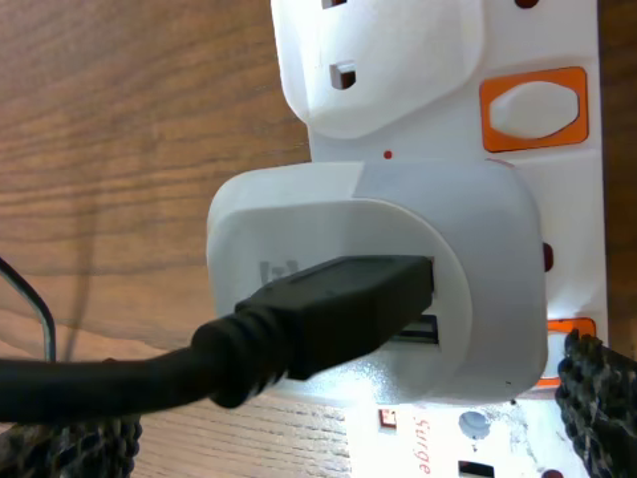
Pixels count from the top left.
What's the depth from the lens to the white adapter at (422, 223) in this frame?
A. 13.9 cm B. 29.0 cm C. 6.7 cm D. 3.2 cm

C

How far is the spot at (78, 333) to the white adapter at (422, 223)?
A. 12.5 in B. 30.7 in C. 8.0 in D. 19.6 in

C

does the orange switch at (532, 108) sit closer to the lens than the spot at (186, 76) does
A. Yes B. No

A

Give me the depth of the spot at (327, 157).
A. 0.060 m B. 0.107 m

B

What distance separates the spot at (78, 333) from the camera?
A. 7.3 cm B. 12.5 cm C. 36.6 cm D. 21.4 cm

D

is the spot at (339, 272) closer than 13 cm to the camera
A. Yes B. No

A

